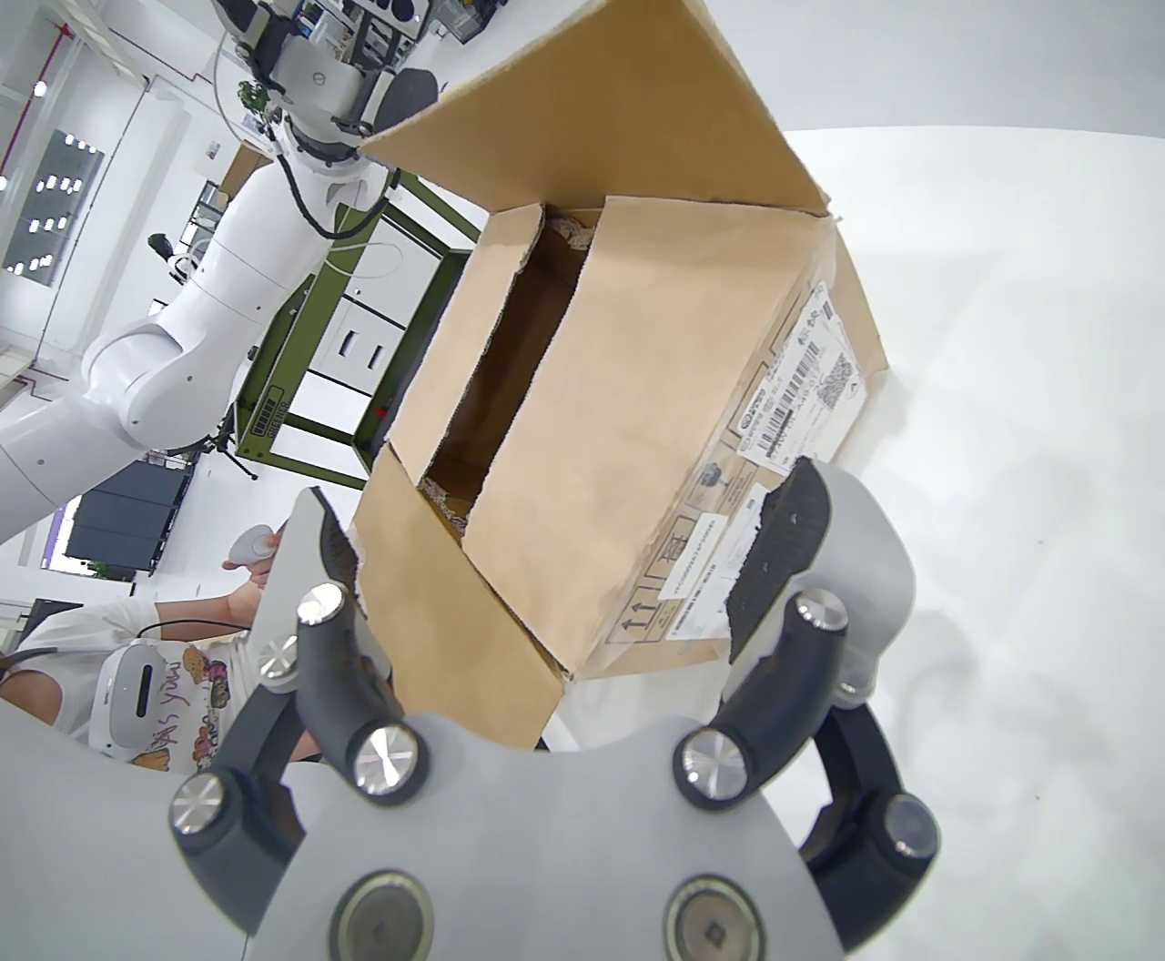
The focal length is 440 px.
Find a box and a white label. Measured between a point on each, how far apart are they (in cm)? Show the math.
Box: pixel (657, 325), depth ~ 21.3 cm
White label: pixel (705, 535), depth ~ 21.0 cm
Offset across the image ~ 10.6 cm
Depth offset = 21.3 - 21.0 = 0.3 cm
Total distance = sqrt(offset across the image**2 + depth offset**2) = sqrt(10.6**2 + 0.3**2) = 10.6 cm
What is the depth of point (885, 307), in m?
0.29
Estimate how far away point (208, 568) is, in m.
3.52
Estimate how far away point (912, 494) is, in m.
0.25
